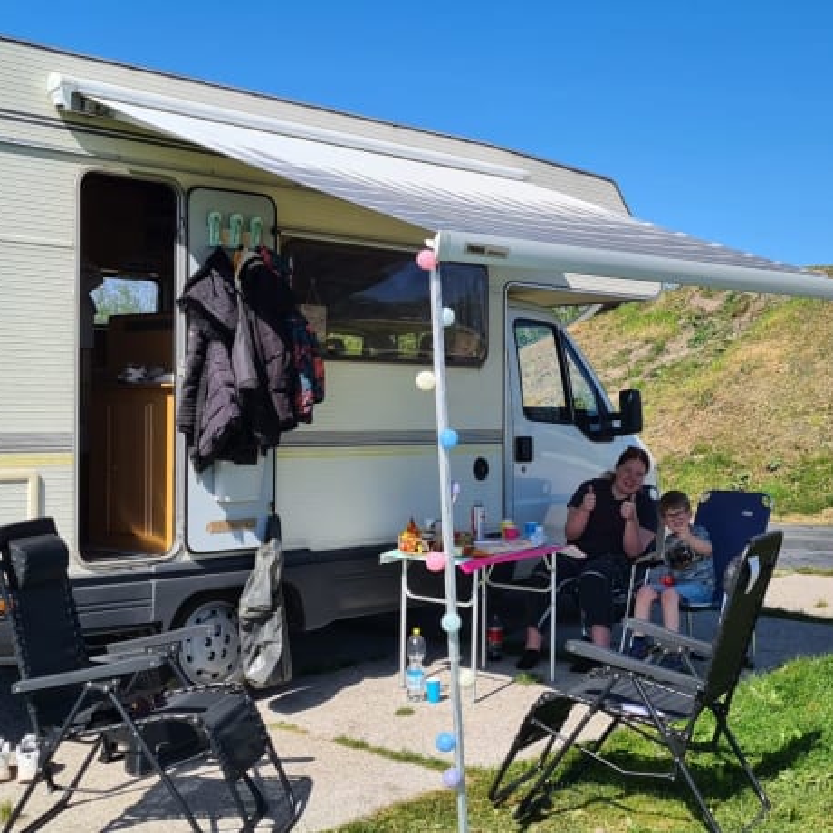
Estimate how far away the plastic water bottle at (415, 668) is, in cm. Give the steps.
Opposite edges: (415, 626), (414, 701)
Actual size ≈ 38.4 cm
Size in the image = √((415 − 414)² + (701 − 626)²) = 75 px
Focal length ≈ 1200 px
Depth = focal length × actual size ÷ size in the image = 1200 × 38.4 ÷ 75 = 614.4 cm
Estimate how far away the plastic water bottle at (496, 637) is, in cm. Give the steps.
Opposite edges: (494, 614), (497, 660)
Actual size ≈ 27.1 cm
Size in the image = √((497 − 494)² + (660 − 614)²) = 46 px
Depth = focal length × actual size ÷ size in the image = 1200 × 27.1 ÷ 46 = 707.0 cm
